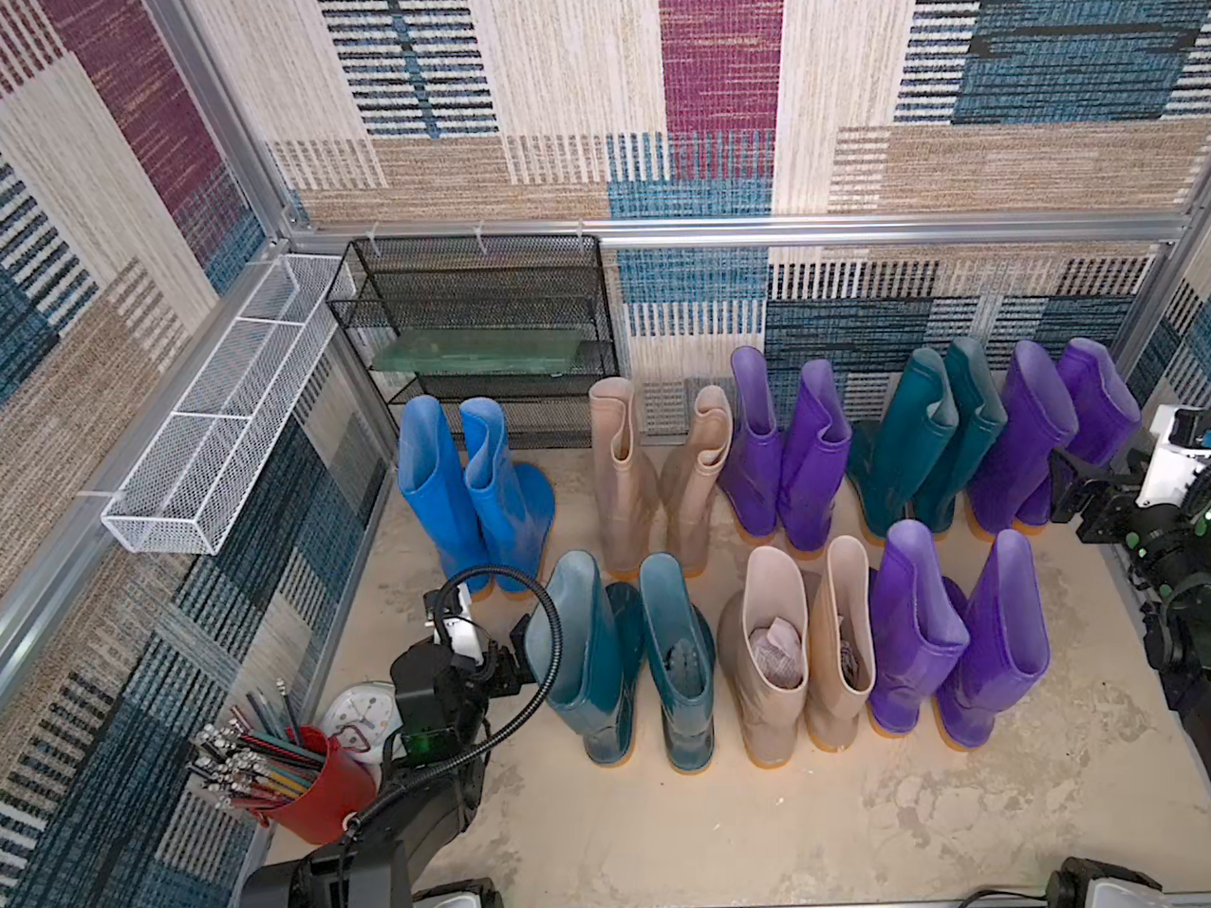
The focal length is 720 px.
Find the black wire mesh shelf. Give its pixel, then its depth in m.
(526, 324), 1.096 m
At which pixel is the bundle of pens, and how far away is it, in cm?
(247, 758), 69.5 cm
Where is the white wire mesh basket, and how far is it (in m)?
(194, 473), 0.730 m
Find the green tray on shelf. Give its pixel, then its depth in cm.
(418, 351), 99.7 cm
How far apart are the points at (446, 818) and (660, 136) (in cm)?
77.9
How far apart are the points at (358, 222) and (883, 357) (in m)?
0.782
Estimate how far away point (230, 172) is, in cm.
86.3
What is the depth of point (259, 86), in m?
0.823
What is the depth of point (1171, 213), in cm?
96.3
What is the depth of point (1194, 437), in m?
0.604
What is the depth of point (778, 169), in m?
0.911
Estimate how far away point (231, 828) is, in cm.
84.3
